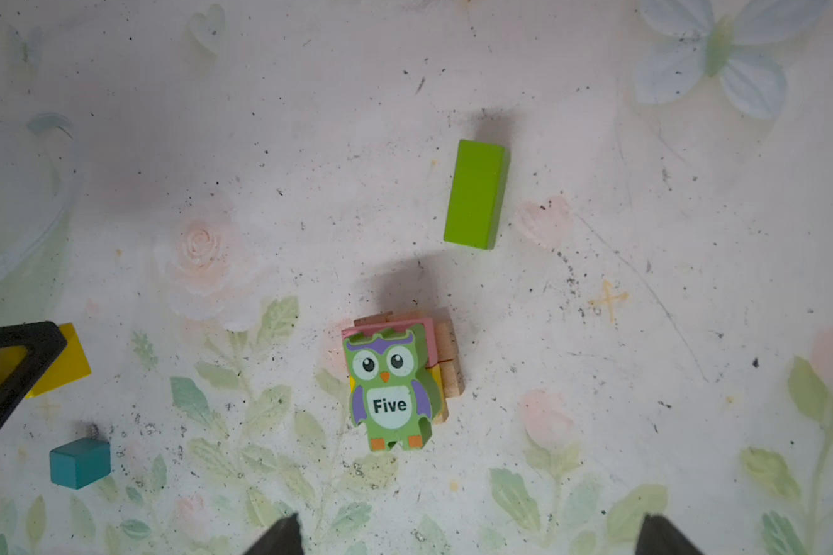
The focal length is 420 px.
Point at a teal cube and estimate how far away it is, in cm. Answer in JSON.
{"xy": [81, 462], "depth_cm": 37.7}
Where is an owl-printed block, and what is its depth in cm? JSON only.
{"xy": [396, 391], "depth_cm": 25.6}
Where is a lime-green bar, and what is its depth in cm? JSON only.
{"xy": [479, 176], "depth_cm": 26.3}
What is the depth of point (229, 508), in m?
0.375
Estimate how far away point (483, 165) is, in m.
0.262
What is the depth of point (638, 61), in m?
0.262
